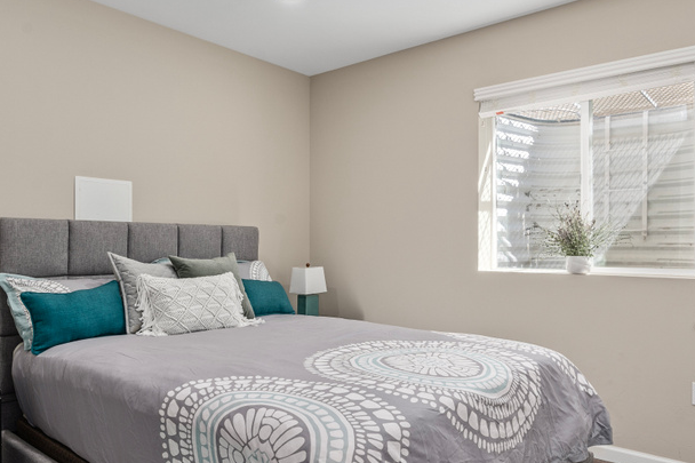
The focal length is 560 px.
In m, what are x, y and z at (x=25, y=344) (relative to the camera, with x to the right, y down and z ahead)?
(-1.47, 0.52, 2.47)

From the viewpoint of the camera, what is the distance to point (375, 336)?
102 inches

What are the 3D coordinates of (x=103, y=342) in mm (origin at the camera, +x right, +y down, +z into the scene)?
(-1077, 489, 2409)

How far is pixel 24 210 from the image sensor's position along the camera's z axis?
2.90 m

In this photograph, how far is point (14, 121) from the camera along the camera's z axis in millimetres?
2863

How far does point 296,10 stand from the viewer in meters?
3.41

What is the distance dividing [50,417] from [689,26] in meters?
3.57

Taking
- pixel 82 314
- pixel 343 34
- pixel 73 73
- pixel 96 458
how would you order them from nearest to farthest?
pixel 96 458, pixel 82 314, pixel 73 73, pixel 343 34

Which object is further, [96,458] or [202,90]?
[202,90]

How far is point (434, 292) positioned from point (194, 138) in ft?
6.41

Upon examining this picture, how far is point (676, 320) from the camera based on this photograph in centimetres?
303

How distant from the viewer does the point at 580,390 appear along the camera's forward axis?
2274 millimetres

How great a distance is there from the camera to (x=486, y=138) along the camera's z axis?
12.4 feet

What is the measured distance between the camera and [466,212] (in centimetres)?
381

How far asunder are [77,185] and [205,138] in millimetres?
1009

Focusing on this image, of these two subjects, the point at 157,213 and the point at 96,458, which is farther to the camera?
the point at 157,213

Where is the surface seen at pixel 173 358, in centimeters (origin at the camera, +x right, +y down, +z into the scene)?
(-67, 49, 211)

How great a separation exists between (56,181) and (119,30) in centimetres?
102

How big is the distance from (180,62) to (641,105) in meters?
2.82

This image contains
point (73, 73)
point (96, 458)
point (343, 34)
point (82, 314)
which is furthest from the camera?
point (343, 34)

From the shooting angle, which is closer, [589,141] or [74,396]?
[74,396]

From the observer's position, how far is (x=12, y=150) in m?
2.85

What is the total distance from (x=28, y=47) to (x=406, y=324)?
291cm
